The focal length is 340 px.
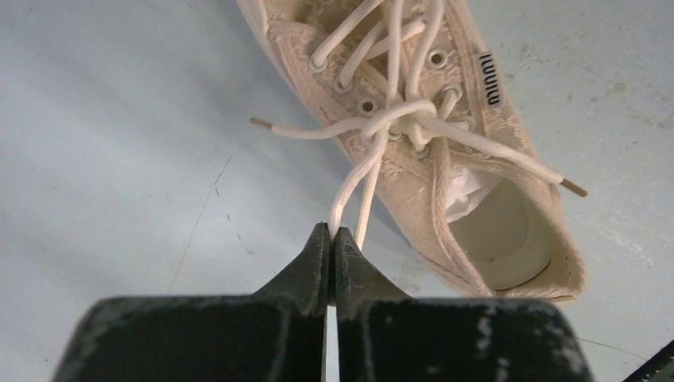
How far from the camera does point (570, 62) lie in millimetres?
189

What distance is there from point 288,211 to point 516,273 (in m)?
0.140

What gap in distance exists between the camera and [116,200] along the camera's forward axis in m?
0.244

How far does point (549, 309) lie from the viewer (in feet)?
0.110

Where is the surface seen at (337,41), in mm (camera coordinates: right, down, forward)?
(-1, -65, 149)

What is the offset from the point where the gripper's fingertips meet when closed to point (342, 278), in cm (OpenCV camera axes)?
(0.3, 0.5, -6.0)

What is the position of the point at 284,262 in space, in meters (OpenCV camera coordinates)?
(-0.039, 0.050, 0.242)

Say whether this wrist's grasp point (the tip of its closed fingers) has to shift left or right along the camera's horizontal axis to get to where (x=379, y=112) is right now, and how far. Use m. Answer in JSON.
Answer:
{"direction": "right", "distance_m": 0.019}

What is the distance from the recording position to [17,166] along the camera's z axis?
24.7 cm

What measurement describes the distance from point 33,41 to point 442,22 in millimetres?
256

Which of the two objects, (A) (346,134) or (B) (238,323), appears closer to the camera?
(B) (238,323)

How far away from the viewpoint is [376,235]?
0.750 ft

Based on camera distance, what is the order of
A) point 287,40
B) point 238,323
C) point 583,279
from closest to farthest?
1. point 238,323
2. point 583,279
3. point 287,40

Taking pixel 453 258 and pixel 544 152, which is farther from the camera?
pixel 544 152

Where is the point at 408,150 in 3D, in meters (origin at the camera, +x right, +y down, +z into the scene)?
(0.030, -0.018, 0.152)

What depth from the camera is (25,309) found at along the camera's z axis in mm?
281

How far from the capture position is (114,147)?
0.767ft

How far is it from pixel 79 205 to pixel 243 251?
0.127 m

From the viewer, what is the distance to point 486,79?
0.143 m

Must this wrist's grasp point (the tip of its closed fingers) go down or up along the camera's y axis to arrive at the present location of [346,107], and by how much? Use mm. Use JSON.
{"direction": "up", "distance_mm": 56}

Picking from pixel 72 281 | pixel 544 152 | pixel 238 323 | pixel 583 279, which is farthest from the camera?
pixel 72 281

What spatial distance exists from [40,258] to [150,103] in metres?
0.162

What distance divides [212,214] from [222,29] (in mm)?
120

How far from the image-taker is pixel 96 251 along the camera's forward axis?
0.846ft

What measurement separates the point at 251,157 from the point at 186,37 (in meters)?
0.083

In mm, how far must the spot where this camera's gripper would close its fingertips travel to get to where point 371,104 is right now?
60

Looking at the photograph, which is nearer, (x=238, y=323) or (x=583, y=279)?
(x=238, y=323)
